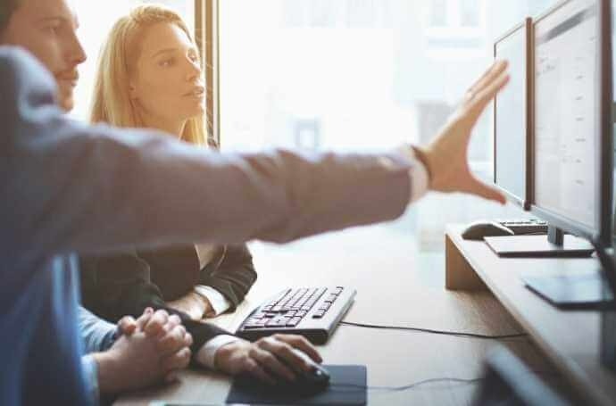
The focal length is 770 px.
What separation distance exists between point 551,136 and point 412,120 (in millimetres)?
1707

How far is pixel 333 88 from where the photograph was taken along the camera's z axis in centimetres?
297

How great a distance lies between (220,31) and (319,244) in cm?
102

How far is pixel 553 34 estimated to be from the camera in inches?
52.8

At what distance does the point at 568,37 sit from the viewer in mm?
1252

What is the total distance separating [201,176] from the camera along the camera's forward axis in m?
0.66

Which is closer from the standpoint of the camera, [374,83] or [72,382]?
[72,382]

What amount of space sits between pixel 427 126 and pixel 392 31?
0.41 metres

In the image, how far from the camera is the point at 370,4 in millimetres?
2926

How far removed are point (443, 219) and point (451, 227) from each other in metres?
1.05

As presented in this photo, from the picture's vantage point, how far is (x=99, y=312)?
1.40m

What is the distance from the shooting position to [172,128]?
1.78 m

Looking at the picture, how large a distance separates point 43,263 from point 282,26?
7.89ft

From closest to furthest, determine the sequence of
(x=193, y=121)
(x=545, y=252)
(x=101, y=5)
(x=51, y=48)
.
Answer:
(x=51, y=48)
(x=545, y=252)
(x=193, y=121)
(x=101, y=5)

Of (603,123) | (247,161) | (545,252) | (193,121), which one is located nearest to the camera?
(247,161)

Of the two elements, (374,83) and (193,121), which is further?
(374,83)

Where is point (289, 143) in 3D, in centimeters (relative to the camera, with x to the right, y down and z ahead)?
(-8, -25, 325)

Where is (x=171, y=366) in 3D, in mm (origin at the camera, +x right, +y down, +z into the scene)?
(-195, 234, 1109)

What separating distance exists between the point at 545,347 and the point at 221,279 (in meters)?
0.90

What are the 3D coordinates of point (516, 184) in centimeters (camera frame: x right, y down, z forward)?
(44, -4, 165)

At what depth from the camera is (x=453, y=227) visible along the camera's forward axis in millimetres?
1979

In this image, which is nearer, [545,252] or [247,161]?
[247,161]

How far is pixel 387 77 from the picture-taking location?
9.70 feet
